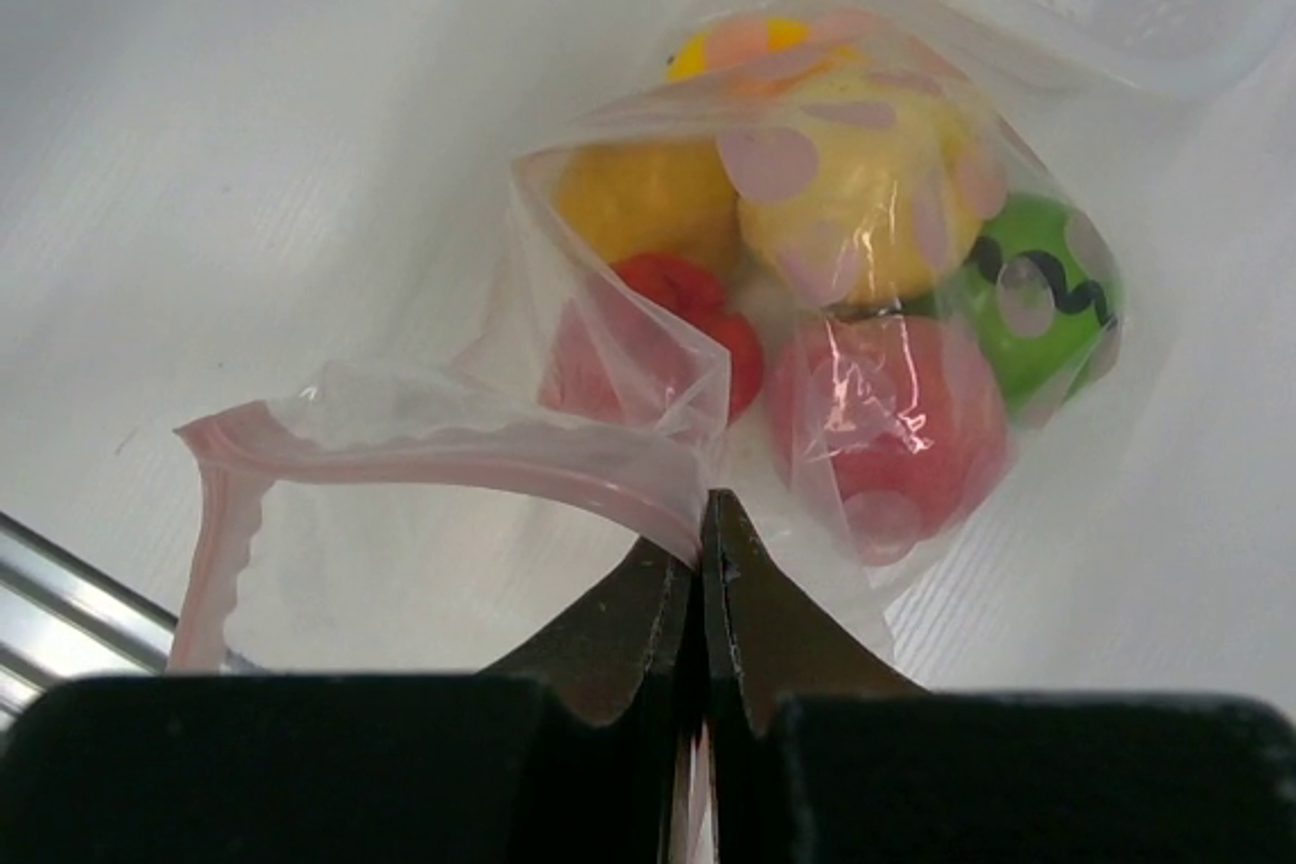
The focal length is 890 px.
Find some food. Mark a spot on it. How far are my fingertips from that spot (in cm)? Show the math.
Where the fingertips would meet: at (700, 506), depth ≈ 14.9 cm
Food: at (635, 197), depth ≈ 28.2 cm
Ahead = object depth − fingertip depth = 28.2 − 14.9 = 13.3 cm
Right of the fingertips ≈ -2.4 cm
Down from the fingertips ≈ -8.0 cm
Straight-line distance = √(ahead² + right² + down²) = √(13.3² + (-2.4)² + (-8.0)²) = 15.7 cm
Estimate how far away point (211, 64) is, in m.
0.379
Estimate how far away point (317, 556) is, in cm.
36.5
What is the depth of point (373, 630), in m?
0.364
